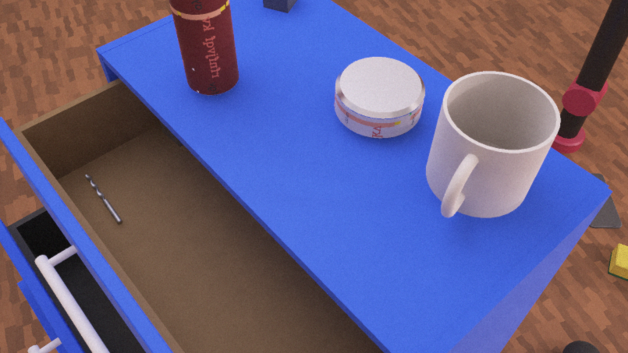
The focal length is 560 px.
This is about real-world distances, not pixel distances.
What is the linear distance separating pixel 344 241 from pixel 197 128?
0.186 metres

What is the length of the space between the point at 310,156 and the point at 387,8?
51.72 inches

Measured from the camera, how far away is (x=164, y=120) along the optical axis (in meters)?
0.548

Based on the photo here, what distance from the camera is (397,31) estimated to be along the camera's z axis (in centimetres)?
164.8

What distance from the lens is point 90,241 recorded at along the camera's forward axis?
0.477 metres

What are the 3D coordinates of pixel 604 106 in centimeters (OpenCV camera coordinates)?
(75.2, -18.2, 146.0)

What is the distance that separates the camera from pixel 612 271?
114.4cm

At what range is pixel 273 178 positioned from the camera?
1.654 ft

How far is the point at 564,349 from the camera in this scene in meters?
1.019

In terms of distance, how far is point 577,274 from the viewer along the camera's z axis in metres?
1.155

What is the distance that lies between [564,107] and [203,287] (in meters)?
1.014

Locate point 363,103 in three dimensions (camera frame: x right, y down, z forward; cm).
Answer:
(4.5, -6.7, 51.4)

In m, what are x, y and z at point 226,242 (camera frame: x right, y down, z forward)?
(-0.093, 0.071, 0.603)

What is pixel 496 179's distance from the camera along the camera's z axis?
1.437 feet

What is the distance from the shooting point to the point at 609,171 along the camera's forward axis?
1324mm

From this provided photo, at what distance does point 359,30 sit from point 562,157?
25.9 cm

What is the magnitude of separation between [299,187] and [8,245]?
1.146 feet

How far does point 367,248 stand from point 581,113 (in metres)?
0.990
